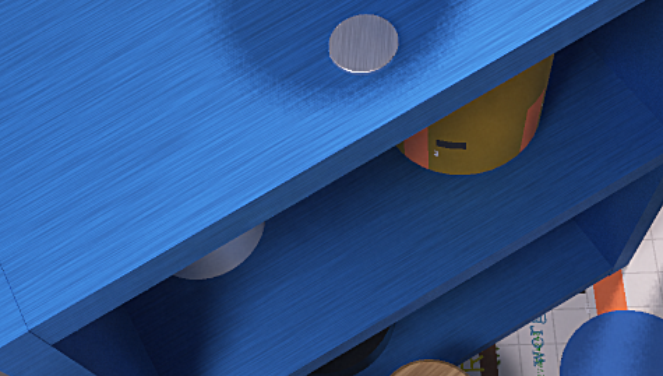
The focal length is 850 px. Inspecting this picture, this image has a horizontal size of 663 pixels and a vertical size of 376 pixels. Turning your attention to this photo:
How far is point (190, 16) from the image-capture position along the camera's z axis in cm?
28.1

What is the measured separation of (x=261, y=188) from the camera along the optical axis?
0.823 feet

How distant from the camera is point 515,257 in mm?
605

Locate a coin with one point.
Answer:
(363, 45)

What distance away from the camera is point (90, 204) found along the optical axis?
0.255 meters

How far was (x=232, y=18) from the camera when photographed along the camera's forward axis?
0.915 feet

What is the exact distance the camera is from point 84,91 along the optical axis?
0.897 ft
